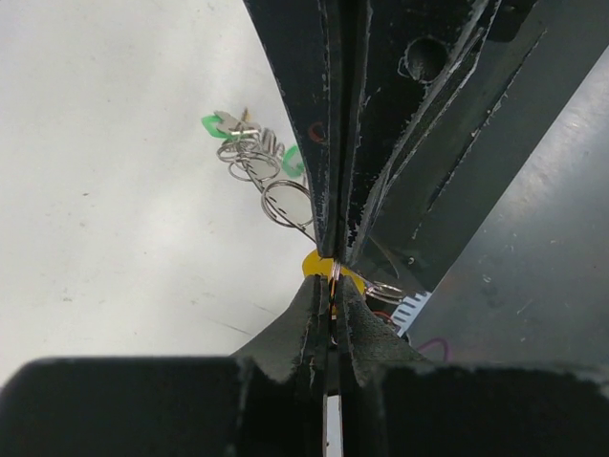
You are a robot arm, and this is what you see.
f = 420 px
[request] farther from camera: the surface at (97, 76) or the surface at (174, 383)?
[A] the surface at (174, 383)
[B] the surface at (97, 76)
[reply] [B]
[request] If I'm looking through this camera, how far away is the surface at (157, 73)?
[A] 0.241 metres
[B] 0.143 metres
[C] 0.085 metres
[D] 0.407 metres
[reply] [D]
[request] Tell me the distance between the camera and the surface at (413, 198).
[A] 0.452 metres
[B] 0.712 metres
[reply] [A]
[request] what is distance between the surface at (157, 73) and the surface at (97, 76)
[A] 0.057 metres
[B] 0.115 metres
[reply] [A]
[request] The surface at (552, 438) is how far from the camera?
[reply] 0.028 metres
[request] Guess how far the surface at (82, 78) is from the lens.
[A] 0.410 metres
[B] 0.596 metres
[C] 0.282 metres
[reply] [A]
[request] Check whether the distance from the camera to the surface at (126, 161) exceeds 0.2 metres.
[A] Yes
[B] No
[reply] [A]
